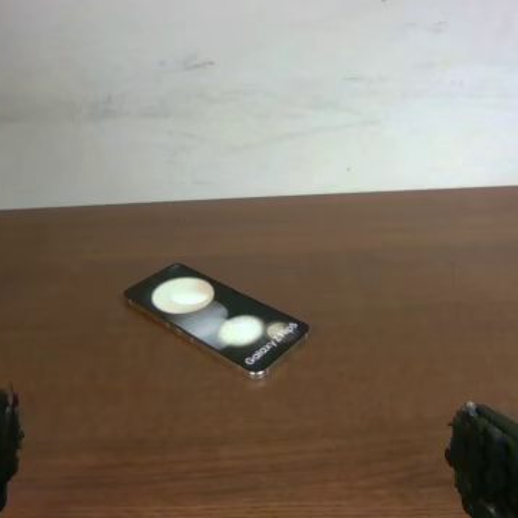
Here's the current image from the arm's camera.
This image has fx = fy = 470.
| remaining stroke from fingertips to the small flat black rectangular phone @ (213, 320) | 26 centimetres |
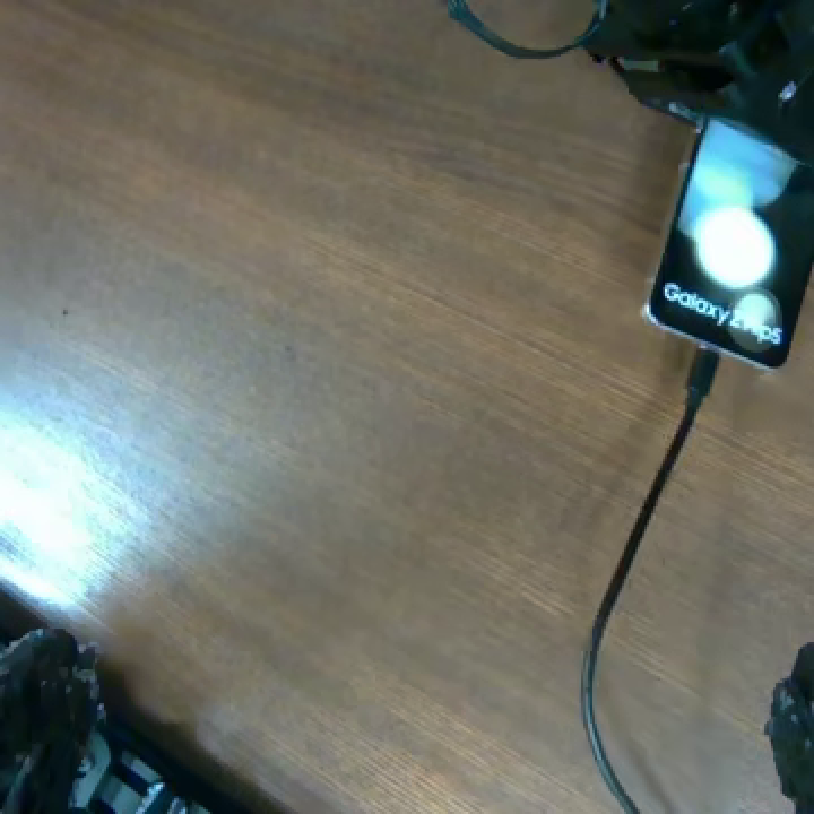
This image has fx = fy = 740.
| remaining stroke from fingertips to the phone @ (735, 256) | 25 centimetres |
